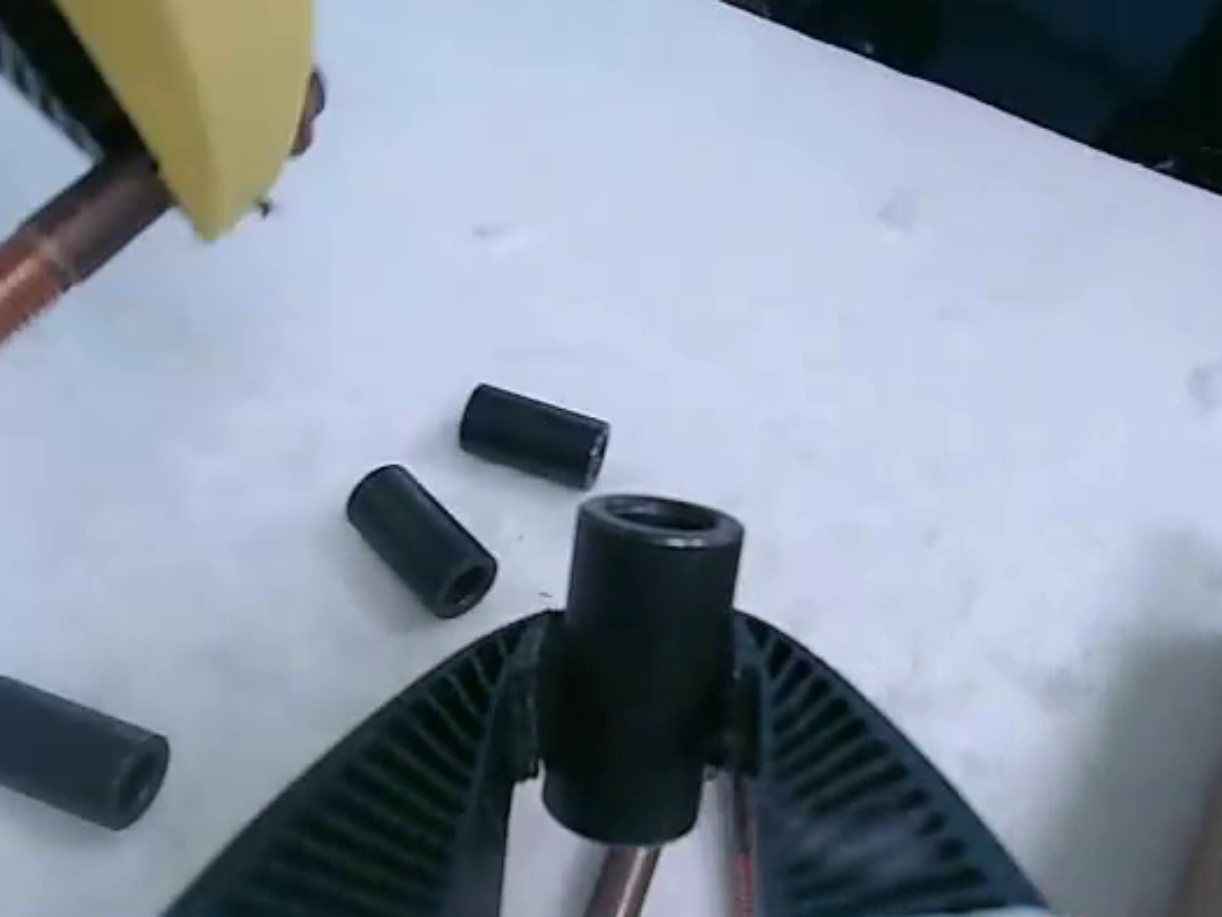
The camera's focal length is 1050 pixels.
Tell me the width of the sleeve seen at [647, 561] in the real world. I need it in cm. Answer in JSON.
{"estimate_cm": 2.3}

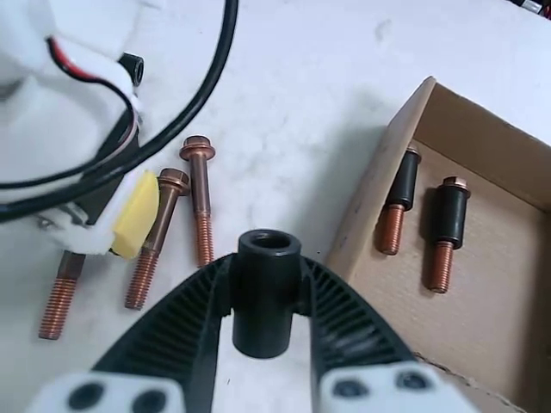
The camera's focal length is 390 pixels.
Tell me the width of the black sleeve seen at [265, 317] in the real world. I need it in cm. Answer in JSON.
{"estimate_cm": 2.2}

